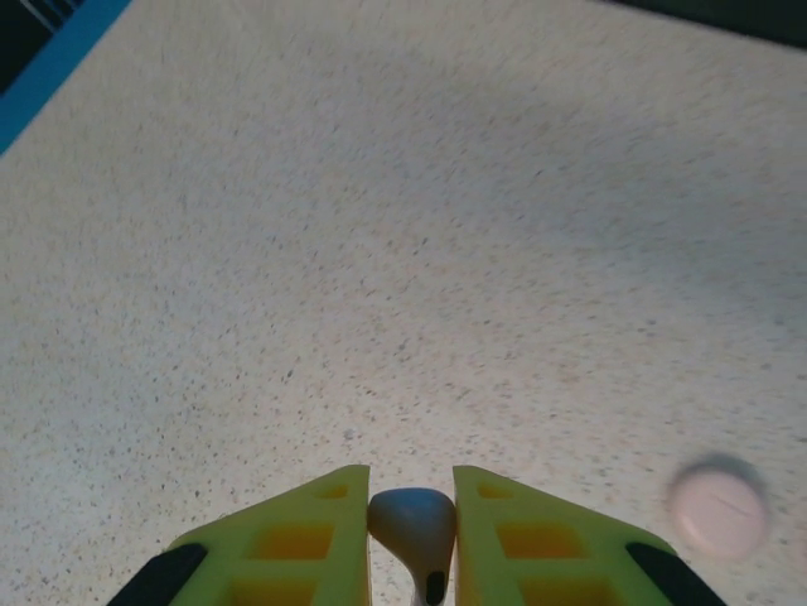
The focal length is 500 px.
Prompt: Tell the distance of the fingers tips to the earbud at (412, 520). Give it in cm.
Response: About 0.9 cm.

